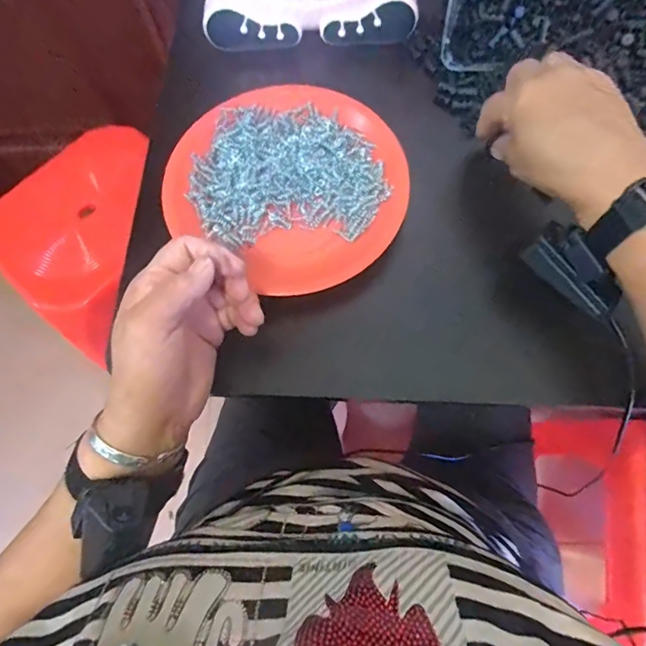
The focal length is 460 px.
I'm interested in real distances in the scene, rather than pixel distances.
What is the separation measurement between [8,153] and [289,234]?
112.8 centimetres

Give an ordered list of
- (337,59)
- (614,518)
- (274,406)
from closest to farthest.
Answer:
(337,59) < (274,406) < (614,518)

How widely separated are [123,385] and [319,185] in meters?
0.227

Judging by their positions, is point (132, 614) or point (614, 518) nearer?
point (132, 614)

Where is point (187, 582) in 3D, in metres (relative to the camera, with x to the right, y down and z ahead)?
(-0.064, 0.122, 0.218)

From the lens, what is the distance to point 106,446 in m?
0.269

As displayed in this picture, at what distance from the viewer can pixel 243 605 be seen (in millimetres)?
207

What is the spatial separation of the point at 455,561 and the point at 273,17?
18.03 inches

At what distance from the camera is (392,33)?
43.3 cm

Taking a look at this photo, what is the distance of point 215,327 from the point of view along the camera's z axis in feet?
1.069

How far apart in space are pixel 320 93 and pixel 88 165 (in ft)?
1.592

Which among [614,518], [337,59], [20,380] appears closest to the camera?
[337,59]

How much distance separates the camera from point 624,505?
23.37 inches

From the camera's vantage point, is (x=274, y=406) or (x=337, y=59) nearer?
(x=337, y=59)

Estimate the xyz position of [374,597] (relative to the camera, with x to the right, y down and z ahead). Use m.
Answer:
(0.022, 0.119, 0.200)

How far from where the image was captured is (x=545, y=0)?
397 mm

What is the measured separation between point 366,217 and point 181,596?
0.945 feet

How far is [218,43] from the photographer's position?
1.438 ft

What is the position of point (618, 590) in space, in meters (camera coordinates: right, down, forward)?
(0.369, 0.335, 0.578)

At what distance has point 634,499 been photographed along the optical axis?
0.585m

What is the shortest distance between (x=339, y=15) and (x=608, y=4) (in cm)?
22.6

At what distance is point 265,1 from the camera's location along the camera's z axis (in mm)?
416

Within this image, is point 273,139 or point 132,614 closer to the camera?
point 132,614
